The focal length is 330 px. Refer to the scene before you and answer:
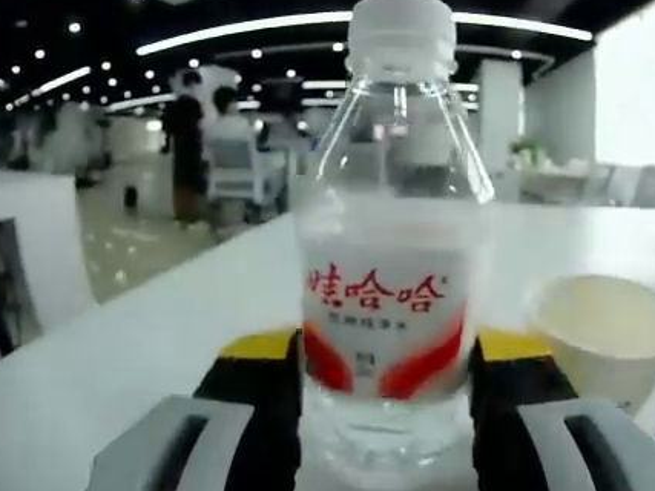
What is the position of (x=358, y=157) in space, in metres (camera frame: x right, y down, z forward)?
(0.008, -0.022, 0.080)

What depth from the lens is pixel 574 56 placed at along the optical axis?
316.5cm

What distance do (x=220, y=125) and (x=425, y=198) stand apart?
265.9cm

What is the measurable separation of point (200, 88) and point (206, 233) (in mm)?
1433

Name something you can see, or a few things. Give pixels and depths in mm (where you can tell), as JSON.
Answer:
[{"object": "white table", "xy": [109, 361]}, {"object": "cream paper cup", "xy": [605, 330]}, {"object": "red-and-white label", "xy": [387, 292], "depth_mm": 77}]

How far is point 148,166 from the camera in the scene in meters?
4.01

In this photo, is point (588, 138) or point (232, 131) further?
point (588, 138)

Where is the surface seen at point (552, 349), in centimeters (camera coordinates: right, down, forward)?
(6.7, 3.6, 8.0)

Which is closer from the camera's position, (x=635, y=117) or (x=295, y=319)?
(x=295, y=319)

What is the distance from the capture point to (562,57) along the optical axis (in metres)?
3.54

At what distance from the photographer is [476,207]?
0.252 feet

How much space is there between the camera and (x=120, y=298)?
0.835ft

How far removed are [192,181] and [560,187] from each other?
347.9 centimetres

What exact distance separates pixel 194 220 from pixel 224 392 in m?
3.13

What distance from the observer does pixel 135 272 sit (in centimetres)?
224.5

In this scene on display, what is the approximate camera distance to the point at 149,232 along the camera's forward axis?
10.400 ft

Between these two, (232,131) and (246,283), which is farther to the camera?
(232,131)

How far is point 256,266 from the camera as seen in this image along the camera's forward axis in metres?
0.36
